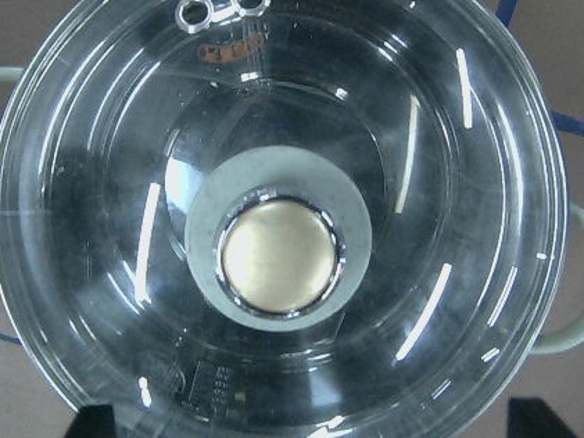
Operator: To aim at the lid located at (276, 190), where should the TCP go, across and up or down?
[1] 1 centimetre left, then 5 centimetres up [2] 1 centimetre left, then 5 centimetres down
Robot: [1] 1 centimetre left, then 5 centimetres up
Operator: Give the along-axis distance from the fingertip plane to the lid located at (276, 190).
[1] 6 centimetres [2] 4 centimetres [3] 14 centimetres [4] 9 centimetres
Robot: [1] 6 centimetres
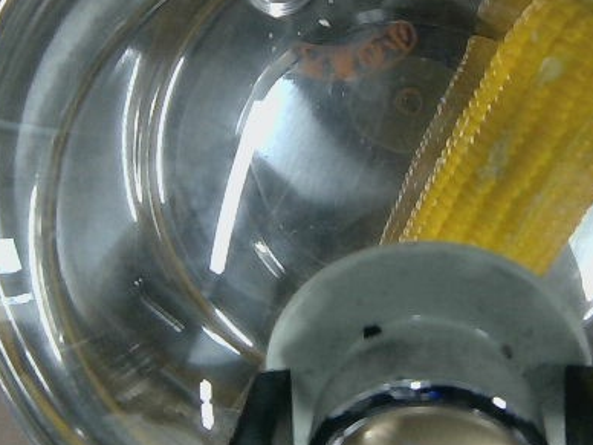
Operator: To aim at the corn located at (573, 84), where should the TCP go, across and up or down?
[1] 5 centimetres left, then 7 centimetres down [2] 5 centimetres right, then 7 centimetres up [3] 5 centimetres right, then 7 centimetres down [4] 5 centimetres left, then 7 centimetres up
Robot: [2] 5 centimetres right, then 7 centimetres up
Operator: Give the along-axis distance from the fingertip plane to the corn located at (573, 84).
[1] 10 centimetres [2] 6 centimetres [3] 3 centimetres
Robot: [2] 6 centimetres
